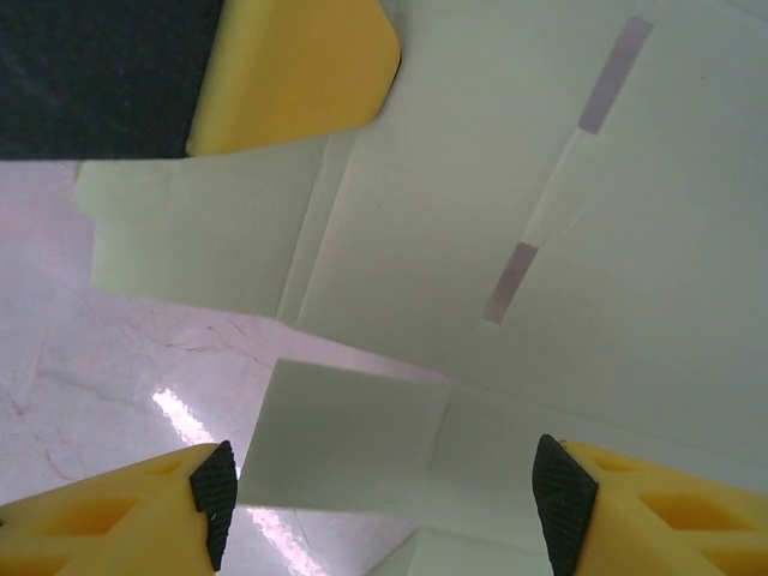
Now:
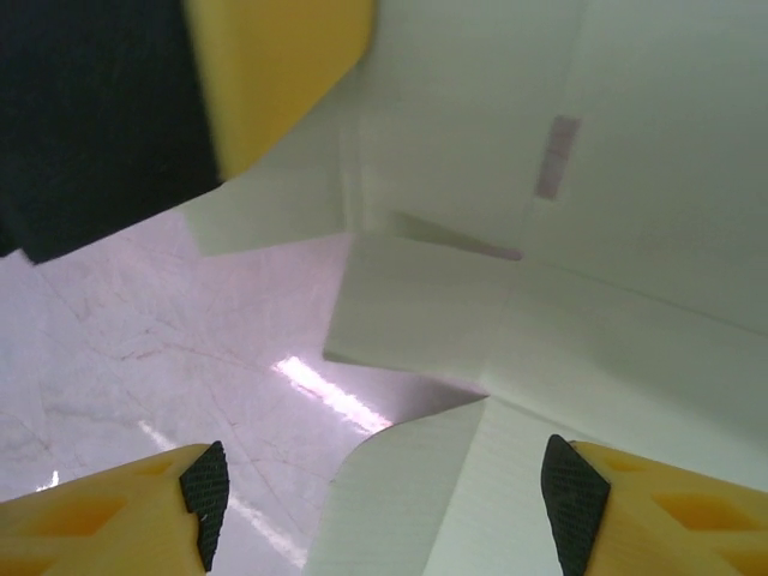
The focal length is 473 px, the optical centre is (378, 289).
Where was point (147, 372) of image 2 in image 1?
[192, 366]
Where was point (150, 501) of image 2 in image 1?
on the gripper
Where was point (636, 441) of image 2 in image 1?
hidden
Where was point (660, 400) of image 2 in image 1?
hidden
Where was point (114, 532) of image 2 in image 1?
on the gripper
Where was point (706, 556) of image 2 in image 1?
on the gripper
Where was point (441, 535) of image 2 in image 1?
out of view
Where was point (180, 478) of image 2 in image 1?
on the gripper
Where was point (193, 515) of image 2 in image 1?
on the gripper
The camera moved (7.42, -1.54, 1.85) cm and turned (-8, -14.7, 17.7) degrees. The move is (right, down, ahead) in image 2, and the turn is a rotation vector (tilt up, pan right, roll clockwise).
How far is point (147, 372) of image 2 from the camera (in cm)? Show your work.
Same point in image 1: (192, 366)
Lens distortion: small
Corrected for the turn = (192, 366) rotated by (8, 14.7, -17.7) degrees = (342, 328)
Shift in x = 342 - 147 = 195 px
Pixels from centre = 342 - 378 = -36 px
Depth = (focal length * move right - pixels from centre * move ahead) / shift = (473 * 7.42 - (-36) * 1.85) / 195 = (3509.66 - (-66.6)) / 195 = 3576.26 / 195 = 18.3 cm
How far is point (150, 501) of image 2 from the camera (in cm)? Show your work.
Same point in image 1: it moves with the camera, so can't triangulate
Depth: about 6.7 cm
